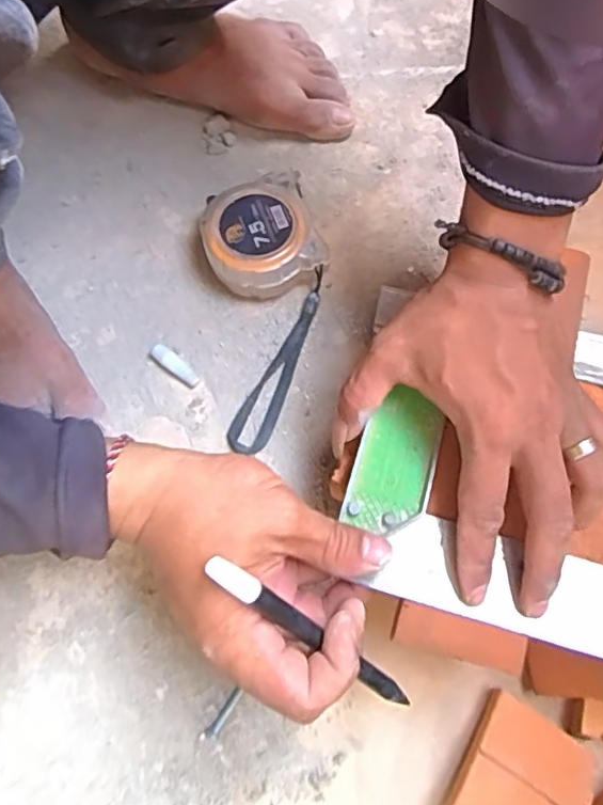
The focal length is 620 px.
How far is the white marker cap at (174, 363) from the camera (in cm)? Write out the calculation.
Opposite edges: (153, 346), (197, 386)
True size ≈ 3.8 cm
Apparent size = √((197 - 153)² + (386 - 346)²) = 59 px
Distance from the camera = focal length × true size / apparent size = 620 × 3.8 / 59 = 39.9 cm
